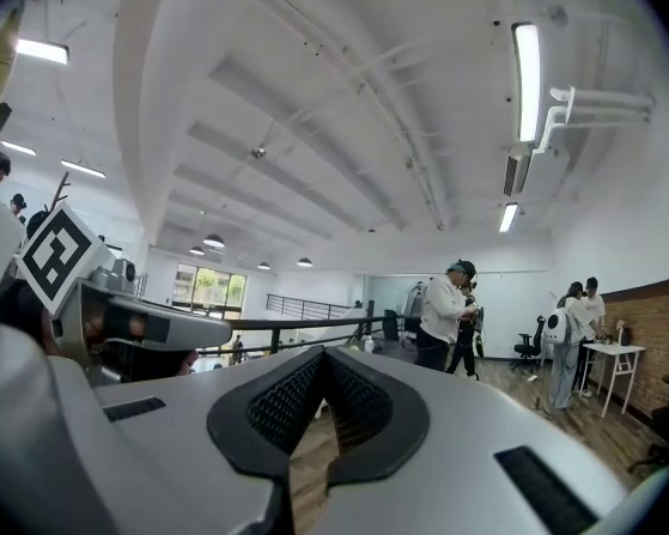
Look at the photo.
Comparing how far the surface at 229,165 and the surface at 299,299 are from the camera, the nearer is the surface at 229,165.
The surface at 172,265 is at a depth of 16.2 feet.
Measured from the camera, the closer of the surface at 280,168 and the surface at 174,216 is the surface at 280,168.
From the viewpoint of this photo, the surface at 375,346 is 6.0 feet away.
